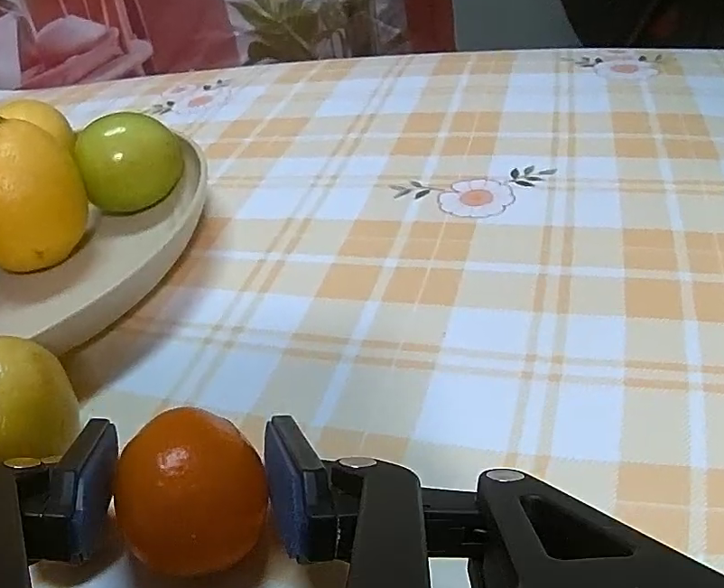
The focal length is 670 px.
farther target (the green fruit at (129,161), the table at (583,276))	the green fruit
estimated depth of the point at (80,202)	257 mm
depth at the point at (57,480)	98 mm
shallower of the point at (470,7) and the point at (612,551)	the point at (612,551)
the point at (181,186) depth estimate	286 mm
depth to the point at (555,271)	224 mm
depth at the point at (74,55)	694 mm
